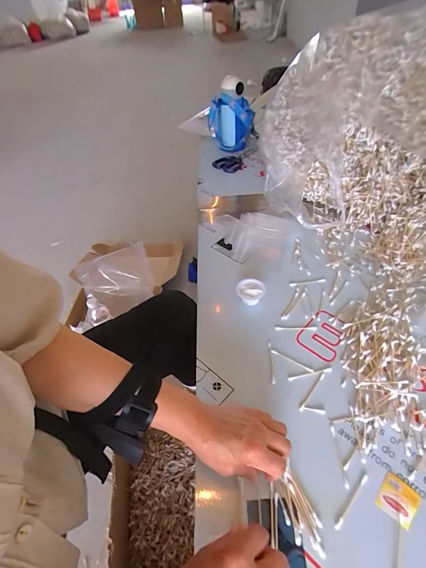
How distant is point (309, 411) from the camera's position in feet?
1.420

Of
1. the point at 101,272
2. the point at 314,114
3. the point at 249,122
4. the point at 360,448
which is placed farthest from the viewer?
the point at 101,272

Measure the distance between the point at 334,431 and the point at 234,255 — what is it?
1.281 ft

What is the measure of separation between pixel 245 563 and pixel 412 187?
713 mm

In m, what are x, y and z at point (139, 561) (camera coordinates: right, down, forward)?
(-0.159, 0.596, 0.633)

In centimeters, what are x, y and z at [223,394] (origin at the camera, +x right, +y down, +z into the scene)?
(1.6, 17.3, 46.2)

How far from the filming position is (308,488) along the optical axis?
37.1 cm

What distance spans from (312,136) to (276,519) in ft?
2.330

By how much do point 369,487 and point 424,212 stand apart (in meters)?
0.514

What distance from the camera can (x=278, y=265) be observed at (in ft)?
2.061

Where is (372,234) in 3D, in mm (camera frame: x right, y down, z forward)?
(364, -112, 672)

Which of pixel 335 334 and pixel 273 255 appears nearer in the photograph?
pixel 335 334

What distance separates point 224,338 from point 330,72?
0.589m

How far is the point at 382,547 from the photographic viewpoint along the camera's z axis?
330mm

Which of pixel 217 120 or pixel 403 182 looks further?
pixel 217 120

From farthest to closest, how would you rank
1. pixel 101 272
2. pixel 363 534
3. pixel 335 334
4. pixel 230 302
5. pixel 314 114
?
pixel 101 272, pixel 314 114, pixel 230 302, pixel 335 334, pixel 363 534

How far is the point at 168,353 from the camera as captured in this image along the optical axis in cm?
53.7

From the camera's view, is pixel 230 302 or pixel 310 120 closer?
pixel 230 302

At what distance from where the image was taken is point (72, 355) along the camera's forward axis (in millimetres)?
312

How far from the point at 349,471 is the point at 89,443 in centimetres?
33.4

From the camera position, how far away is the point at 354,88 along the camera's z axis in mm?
568

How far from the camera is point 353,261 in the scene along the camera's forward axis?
0.631 meters

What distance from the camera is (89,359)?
0.321 meters
